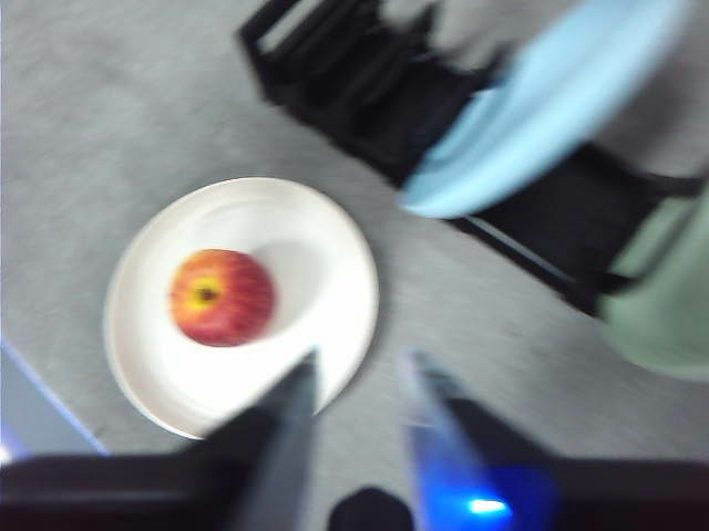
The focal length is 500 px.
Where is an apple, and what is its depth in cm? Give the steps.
Position in the image: (223, 293)
Edges: (170, 294), (273, 302)
Size in pixels = √((273 − 170)² + (302 − 294)²) = 103 px
Physical size ≈ 7.0 cm
Distance = focal length × physical size ÷ size in pixels = 500 × 7.0 ÷ 103 = 34.0 cm
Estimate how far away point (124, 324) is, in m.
0.379
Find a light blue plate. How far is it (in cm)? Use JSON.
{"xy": [567, 83], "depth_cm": 23.0}
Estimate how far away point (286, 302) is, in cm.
39.5
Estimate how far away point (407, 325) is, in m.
0.381
